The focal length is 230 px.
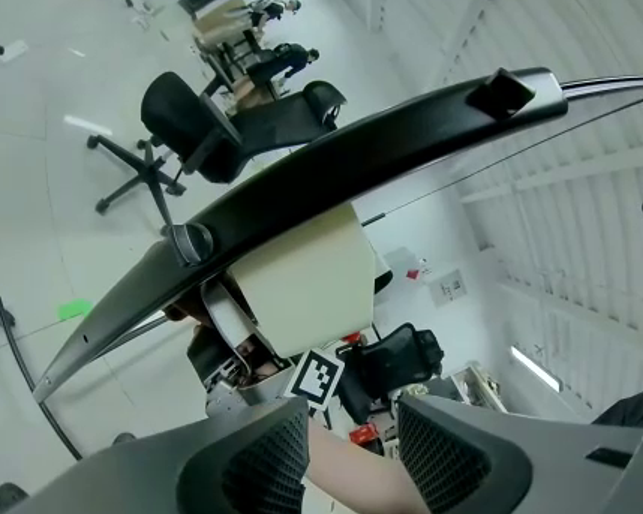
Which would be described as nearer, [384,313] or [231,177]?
[231,177]

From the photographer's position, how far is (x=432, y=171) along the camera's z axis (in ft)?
10.61

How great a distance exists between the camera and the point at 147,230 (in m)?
1.11

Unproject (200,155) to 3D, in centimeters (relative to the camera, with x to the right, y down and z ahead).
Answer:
(-48.1, -40.3, 82.8)

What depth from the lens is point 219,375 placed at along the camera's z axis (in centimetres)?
24.0

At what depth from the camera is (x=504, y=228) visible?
8.489 feet

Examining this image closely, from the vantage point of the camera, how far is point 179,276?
14.6 cm

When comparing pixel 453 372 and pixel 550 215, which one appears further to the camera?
pixel 453 372

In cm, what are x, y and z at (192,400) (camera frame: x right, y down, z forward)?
(-66.0, 68.8, 93.4)

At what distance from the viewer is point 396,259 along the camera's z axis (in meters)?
3.04

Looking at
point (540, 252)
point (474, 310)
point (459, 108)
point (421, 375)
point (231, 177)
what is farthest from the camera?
point (474, 310)

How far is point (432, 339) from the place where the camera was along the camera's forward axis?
1628 millimetres

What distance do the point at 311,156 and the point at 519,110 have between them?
130 mm

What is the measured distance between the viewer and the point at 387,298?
3.02 meters

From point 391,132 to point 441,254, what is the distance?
372.9 centimetres

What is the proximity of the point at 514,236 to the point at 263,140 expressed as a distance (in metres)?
3.17

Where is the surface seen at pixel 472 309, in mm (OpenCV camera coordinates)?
(2536, 858, 3224)

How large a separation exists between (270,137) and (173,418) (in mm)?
1372

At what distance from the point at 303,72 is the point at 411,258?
360.4 centimetres

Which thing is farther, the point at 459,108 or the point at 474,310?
the point at 474,310

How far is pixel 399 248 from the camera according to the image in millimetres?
3425

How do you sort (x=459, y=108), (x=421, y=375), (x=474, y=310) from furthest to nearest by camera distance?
(x=474, y=310)
(x=421, y=375)
(x=459, y=108)

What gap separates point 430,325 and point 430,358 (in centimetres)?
199.7
